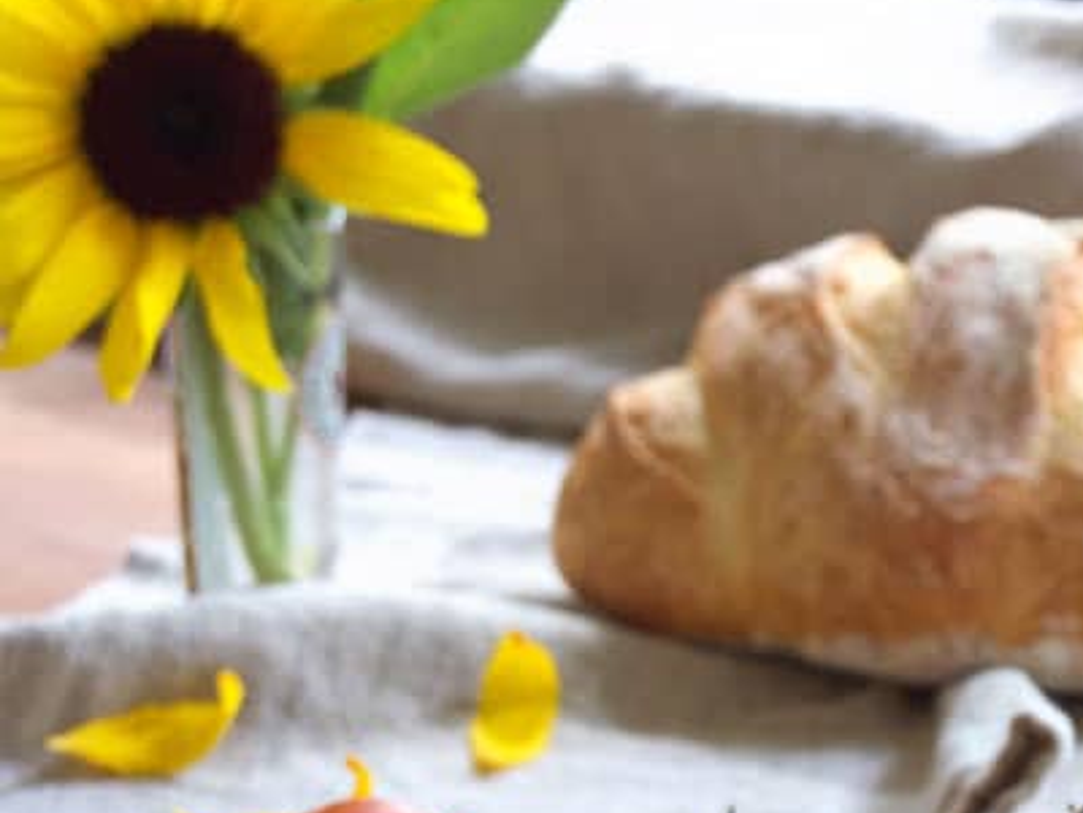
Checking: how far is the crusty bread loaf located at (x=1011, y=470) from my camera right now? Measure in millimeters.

~1303 mm

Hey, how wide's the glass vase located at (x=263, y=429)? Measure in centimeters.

~4.2 cm

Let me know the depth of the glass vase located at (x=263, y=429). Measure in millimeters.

~1354 mm

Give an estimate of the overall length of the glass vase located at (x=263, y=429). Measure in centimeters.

~9.6 cm

